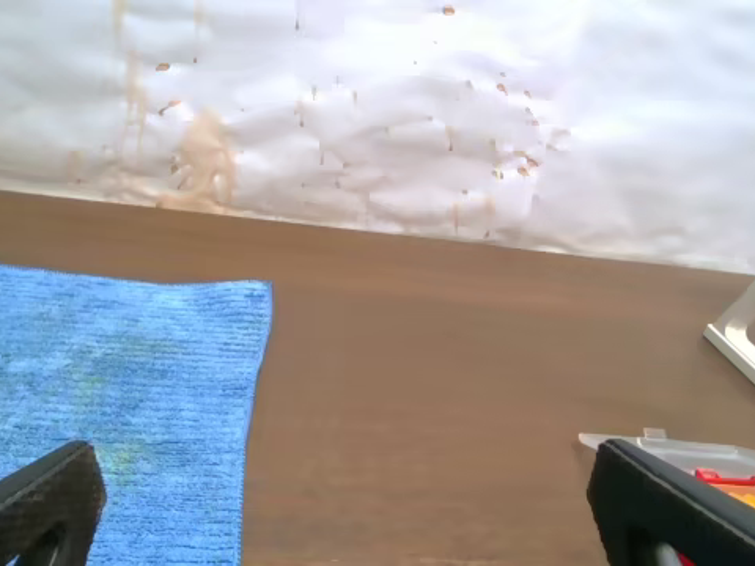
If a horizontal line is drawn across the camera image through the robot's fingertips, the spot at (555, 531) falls below it.
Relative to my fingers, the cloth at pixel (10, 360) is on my left.
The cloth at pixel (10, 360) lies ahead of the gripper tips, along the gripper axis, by 20.4 centimetres.
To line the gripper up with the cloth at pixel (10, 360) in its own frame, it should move 23.9 centimetres to the left and 12.9 centimetres down.
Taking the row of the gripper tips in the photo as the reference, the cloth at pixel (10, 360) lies above it.
